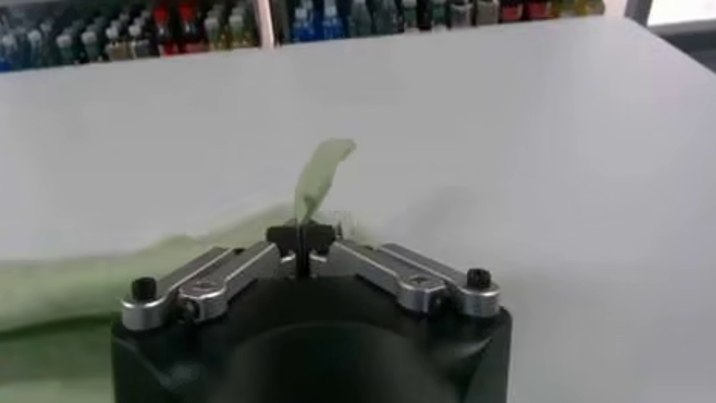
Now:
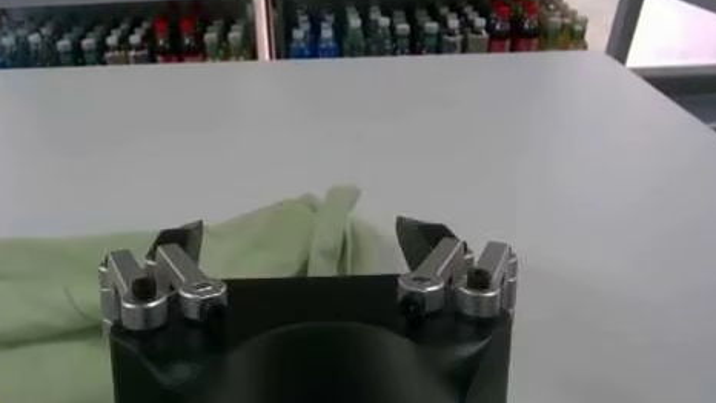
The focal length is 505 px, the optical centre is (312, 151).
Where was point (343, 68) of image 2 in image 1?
[347, 50]
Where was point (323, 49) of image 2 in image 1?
[328, 28]
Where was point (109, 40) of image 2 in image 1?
[109, 32]
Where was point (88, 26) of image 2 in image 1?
[88, 19]
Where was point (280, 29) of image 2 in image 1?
[282, 10]
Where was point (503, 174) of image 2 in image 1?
[518, 161]
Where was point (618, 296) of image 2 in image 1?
[654, 299]
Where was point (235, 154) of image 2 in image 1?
[229, 154]
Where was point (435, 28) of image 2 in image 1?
out of view
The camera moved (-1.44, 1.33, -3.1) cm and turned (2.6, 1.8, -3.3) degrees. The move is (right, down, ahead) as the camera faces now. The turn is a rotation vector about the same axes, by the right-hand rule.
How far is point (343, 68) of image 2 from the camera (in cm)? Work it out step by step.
In image 1: (347, 50)
Lens distortion: small
Corrected for the turn = (347, 50) rotated by (-2.6, -1.8, 3.3) degrees = (336, 75)
Parallax in x = 336 - 343 = -7 px, too small to triangulate
Estimated depth ~ 58.8 cm
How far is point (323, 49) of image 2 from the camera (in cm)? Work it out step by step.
In image 1: (328, 28)
Lens distortion: small
Corrected for the turn = (328, 28) rotated by (-2.6, -1.8, 3.3) degrees = (318, 53)
Parallax in x = 318 - 323 = -5 px, too small to triangulate
Estimated depth ~ 140.7 cm
